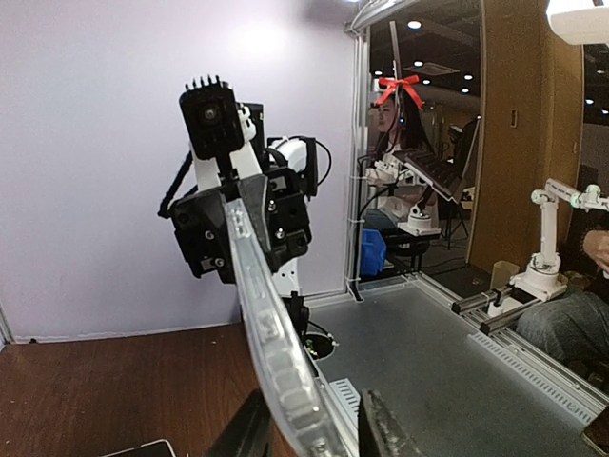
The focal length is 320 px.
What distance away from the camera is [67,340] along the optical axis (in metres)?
0.616

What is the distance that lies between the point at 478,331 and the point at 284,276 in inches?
19.83

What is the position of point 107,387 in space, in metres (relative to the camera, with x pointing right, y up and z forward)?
(-0.409, -0.295, 0.499)

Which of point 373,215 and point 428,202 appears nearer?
point 428,202

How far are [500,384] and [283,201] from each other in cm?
58.3

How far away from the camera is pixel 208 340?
68.6 cm

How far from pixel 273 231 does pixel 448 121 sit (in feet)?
14.775

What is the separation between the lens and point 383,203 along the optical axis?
5.259ft

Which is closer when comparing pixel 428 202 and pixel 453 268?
pixel 428 202

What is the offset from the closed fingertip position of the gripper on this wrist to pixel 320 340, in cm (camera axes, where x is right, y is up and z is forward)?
(1.5, -17.5, 59.8)

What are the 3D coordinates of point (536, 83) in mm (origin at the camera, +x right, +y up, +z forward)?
(1832, 1269, 1983)

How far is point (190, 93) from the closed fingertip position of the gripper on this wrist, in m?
0.180

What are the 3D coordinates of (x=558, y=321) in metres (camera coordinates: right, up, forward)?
(0.621, -0.211, 0.631)

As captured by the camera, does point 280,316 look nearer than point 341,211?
Yes

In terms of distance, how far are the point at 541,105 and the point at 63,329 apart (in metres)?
3.144

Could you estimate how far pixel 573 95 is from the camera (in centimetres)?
198.0

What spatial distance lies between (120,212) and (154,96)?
271 millimetres

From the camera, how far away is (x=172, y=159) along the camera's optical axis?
65.1 centimetres

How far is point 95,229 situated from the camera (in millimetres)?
628

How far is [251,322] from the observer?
0.077m

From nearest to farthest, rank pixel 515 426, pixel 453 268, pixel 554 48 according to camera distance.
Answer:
pixel 515 426, pixel 554 48, pixel 453 268

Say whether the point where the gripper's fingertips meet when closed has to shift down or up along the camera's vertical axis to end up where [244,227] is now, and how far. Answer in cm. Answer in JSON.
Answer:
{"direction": "up", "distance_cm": 5.8}

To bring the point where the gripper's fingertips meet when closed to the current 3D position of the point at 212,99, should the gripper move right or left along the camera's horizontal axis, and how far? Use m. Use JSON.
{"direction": "left", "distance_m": 0.064}

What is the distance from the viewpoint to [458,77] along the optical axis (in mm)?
3841

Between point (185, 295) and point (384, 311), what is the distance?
51.1 cm

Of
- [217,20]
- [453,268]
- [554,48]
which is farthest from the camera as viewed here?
[453,268]

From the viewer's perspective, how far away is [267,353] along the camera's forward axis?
0.222 ft
